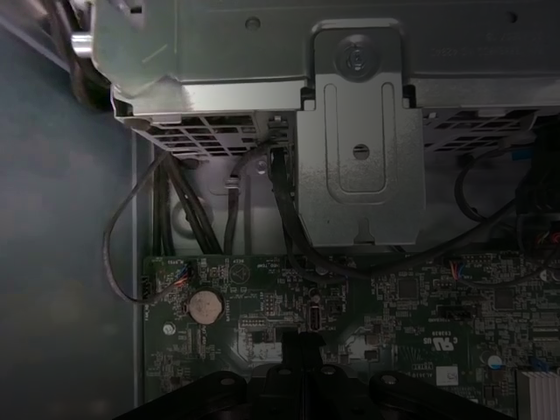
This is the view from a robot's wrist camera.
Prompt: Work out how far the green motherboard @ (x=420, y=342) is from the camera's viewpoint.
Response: The camera is 20.9 centimeters from the green motherboard @ (x=420, y=342).

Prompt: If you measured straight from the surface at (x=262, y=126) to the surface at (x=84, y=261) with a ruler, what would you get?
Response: Approximately 10.2 centimeters.

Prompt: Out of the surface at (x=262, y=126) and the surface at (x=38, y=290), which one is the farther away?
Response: Farther: the surface at (x=262, y=126)

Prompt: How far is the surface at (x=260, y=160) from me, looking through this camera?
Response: I'd say 22.5 centimeters.

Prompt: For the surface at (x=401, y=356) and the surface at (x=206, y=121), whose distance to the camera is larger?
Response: The surface at (x=401, y=356) sits farther back.

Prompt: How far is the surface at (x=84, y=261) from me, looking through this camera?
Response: I'd say 15.7 centimeters.

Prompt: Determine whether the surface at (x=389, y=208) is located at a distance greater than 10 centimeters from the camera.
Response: yep

